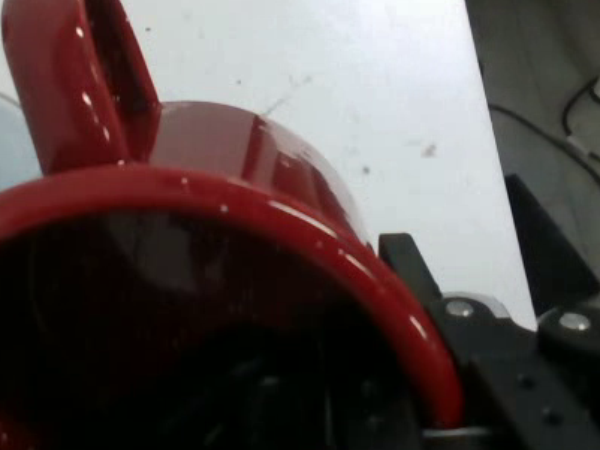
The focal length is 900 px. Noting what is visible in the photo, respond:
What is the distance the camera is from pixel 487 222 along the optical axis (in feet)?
1.773

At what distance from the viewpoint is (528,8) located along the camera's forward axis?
153.5 cm

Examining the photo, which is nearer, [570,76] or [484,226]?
[484,226]

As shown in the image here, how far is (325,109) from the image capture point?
0.564 metres

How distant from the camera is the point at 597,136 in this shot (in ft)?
4.552

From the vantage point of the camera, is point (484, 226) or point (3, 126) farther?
point (484, 226)

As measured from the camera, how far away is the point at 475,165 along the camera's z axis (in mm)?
565

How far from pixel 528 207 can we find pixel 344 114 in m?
0.737

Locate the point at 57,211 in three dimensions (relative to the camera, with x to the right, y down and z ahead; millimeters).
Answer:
(-33, -2, 123)

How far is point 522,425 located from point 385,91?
48.5 cm

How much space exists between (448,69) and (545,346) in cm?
48.5

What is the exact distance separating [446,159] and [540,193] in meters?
0.778

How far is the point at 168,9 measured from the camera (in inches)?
23.01

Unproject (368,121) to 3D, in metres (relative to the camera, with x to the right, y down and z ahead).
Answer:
(0.043, -0.065, 0.567)

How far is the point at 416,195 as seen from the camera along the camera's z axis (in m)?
0.541

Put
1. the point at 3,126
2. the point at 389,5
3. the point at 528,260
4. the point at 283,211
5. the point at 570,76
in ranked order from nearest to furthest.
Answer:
the point at 283,211 < the point at 3,126 < the point at 389,5 < the point at 528,260 < the point at 570,76

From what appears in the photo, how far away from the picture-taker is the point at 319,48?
1.949ft

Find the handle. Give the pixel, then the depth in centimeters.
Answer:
[81,71], 14.1 centimeters
